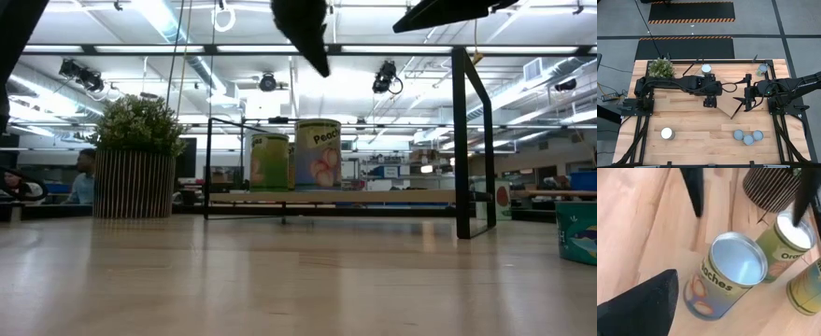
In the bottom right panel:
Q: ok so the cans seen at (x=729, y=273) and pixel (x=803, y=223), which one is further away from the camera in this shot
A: pixel (x=803, y=223)
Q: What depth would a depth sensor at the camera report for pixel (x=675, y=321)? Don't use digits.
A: three hundred fourteen millimetres
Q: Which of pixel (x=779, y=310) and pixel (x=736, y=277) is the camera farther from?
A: pixel (x=779, y=310)
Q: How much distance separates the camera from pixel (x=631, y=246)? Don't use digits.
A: four hundred millimetres
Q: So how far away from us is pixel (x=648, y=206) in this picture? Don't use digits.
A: four hundred fifty-seven millimetres
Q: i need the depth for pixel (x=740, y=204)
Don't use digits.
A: five hundred fifty-eight millimetres
